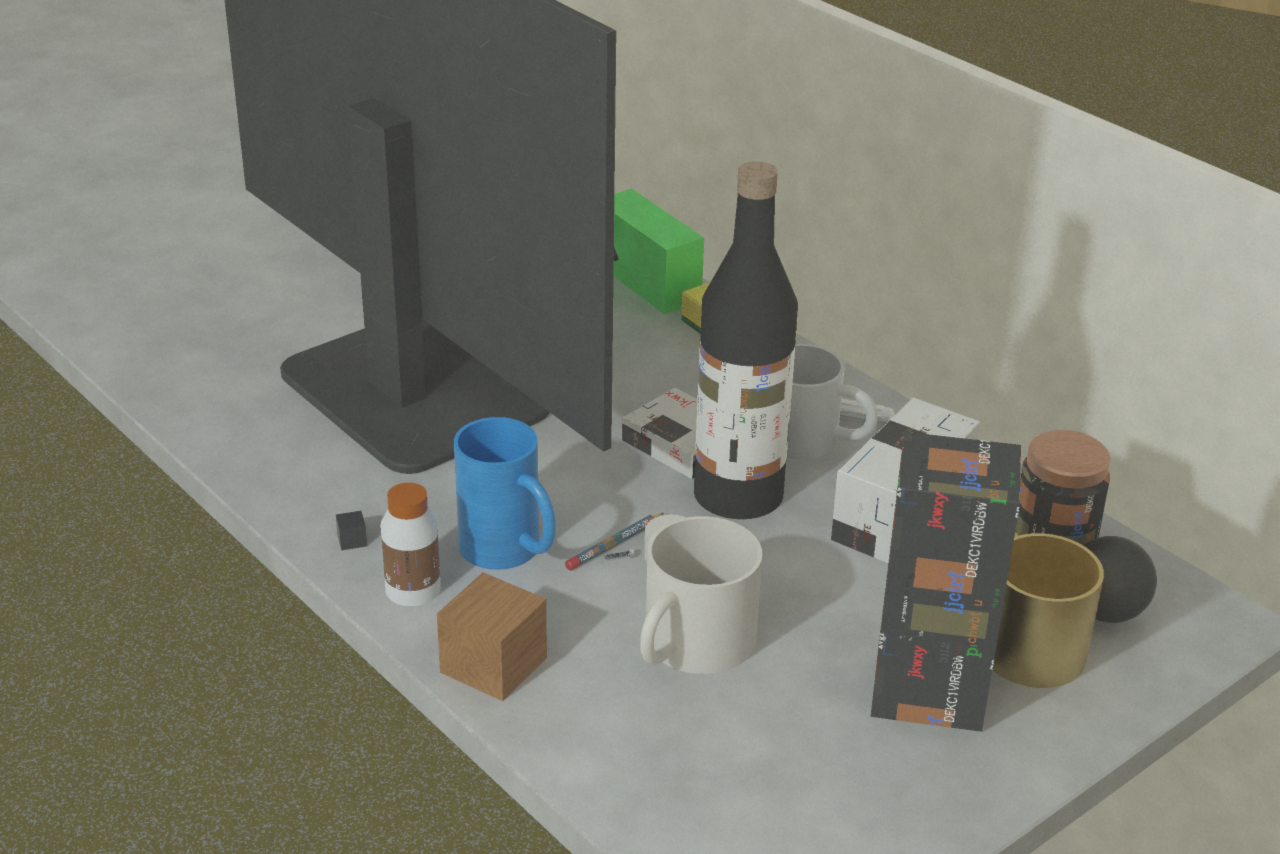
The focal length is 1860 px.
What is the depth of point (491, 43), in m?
1.380
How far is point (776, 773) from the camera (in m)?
1.300
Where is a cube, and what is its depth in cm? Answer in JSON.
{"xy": [351, 530], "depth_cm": 149.0}
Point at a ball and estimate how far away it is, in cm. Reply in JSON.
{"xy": [1123, 578], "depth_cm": 139.9}
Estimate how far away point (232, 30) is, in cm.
171.5
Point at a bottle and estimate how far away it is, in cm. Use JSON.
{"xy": [410, 546], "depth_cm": 140.9}
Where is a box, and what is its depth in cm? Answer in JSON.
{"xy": [946, 579], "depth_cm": 126.7}
